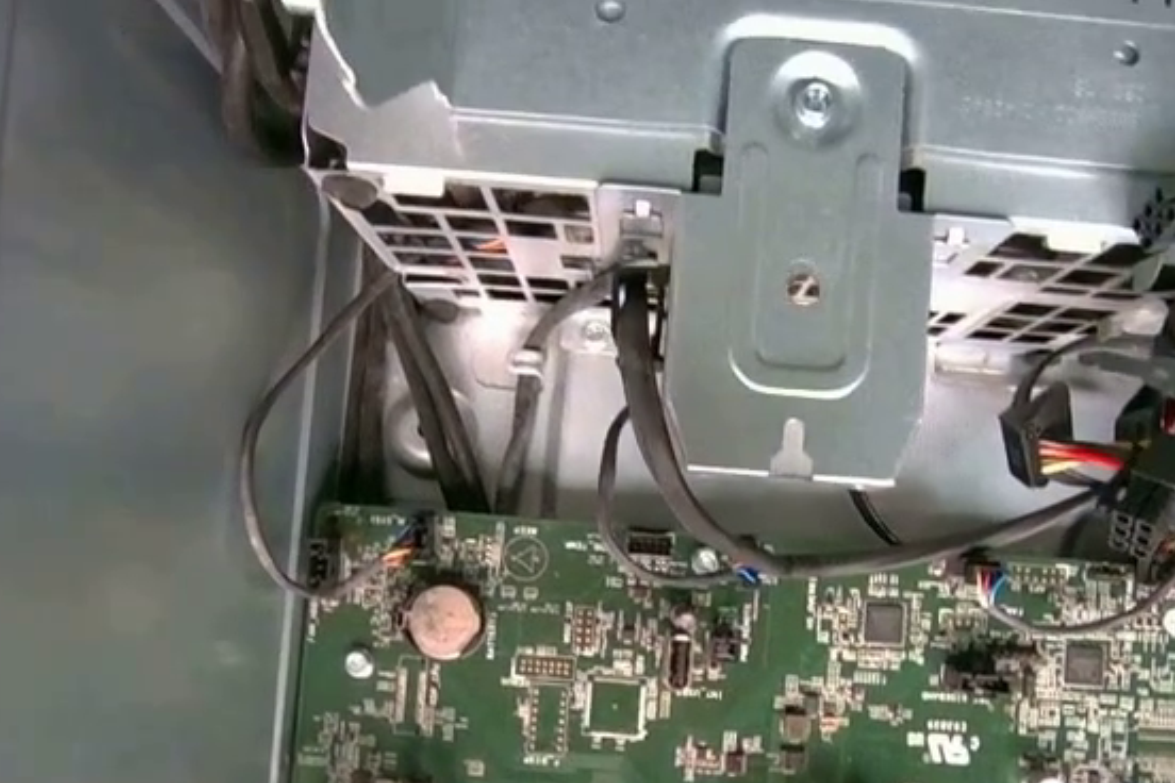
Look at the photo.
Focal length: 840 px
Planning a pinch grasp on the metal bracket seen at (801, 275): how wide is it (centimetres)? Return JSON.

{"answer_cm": 4.8}

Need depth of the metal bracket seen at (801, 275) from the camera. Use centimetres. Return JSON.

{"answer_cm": 15.8}

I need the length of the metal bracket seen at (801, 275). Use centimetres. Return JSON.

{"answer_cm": 8.2}

